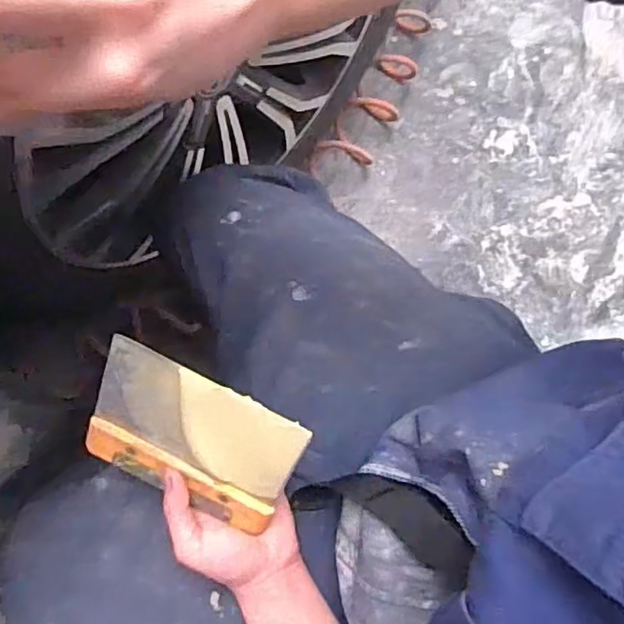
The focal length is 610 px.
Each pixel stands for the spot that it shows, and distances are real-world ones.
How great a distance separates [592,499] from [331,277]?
349mm

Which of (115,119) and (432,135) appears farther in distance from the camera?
(432,135)

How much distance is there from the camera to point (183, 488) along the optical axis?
44.7cm

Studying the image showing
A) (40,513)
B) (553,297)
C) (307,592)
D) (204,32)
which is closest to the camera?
(204,32)

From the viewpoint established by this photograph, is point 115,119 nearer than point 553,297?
Yes

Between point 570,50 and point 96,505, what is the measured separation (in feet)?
3.333

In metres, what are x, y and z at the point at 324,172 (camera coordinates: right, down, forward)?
(0.016, -0.214, 0.934)

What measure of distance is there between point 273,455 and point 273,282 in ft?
0.621

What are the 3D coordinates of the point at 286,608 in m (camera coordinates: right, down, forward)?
(-0.020, 0.224, 0.468)

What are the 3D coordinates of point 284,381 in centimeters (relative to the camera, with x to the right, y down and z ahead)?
(-2.6, 6.1, 54.1)

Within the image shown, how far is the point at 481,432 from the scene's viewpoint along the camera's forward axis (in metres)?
0.449

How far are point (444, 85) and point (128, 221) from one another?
62.5 cm

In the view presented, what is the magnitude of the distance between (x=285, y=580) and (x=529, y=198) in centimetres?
72.4

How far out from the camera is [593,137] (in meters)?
1.010

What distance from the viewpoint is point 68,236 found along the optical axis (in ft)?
1.892

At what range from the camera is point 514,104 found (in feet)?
3.334

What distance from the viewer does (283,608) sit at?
1.536 ft

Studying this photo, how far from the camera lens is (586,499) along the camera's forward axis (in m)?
0.239

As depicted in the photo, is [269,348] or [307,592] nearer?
[307,592]

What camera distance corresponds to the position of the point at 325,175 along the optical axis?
36.75 inches

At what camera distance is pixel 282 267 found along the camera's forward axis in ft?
1.846

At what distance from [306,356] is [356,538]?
0.160 meters

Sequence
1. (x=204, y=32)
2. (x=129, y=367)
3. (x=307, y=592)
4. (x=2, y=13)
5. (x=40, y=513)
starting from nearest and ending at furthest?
1. (x=2, y=13)
2. (x=204, y=32)
3. (x=129, y=367)
4. (x=307, y=592)
5. (x=40, y=513)
